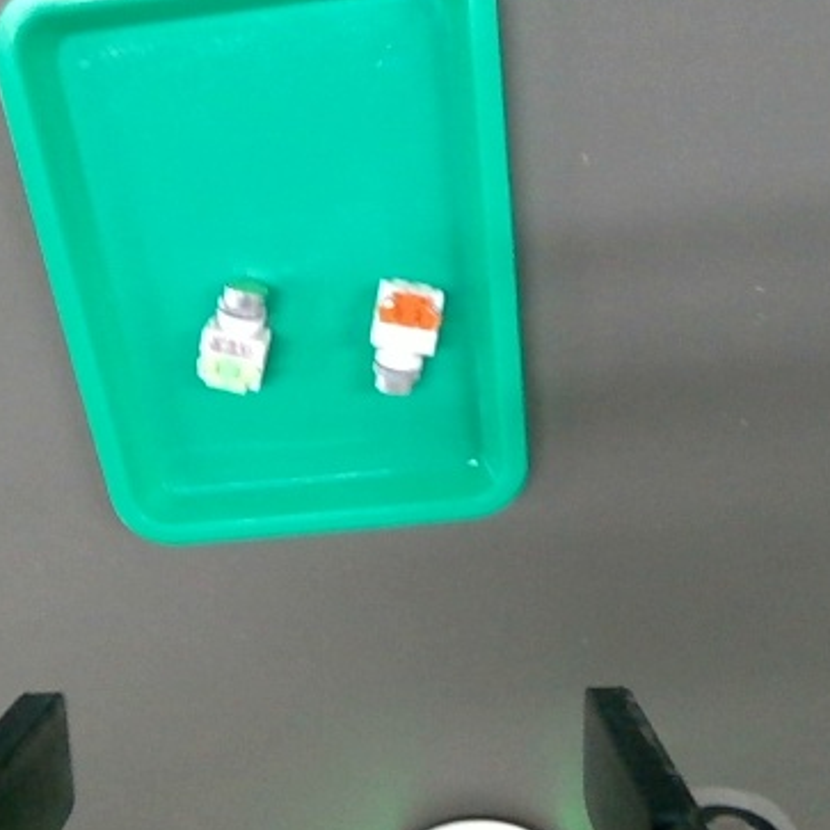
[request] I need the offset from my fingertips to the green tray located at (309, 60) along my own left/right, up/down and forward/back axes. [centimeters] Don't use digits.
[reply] Three centimetres left; twenty-three centimetres up; thirty-four centimetres forward.
